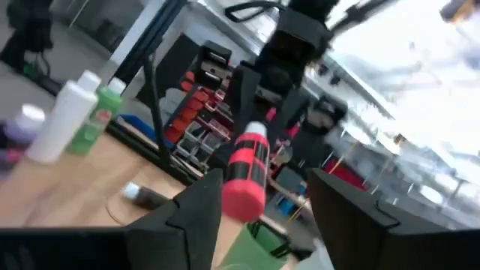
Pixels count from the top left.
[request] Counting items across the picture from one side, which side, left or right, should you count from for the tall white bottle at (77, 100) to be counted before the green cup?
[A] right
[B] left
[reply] B
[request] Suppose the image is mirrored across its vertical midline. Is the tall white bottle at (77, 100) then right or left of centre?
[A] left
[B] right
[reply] B
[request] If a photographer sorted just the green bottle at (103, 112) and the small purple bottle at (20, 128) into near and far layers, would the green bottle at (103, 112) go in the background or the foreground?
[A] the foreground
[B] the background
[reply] B
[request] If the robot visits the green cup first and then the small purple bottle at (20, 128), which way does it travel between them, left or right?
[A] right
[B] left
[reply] B
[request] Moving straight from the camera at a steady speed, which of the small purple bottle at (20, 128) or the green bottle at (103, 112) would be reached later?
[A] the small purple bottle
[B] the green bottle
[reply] B
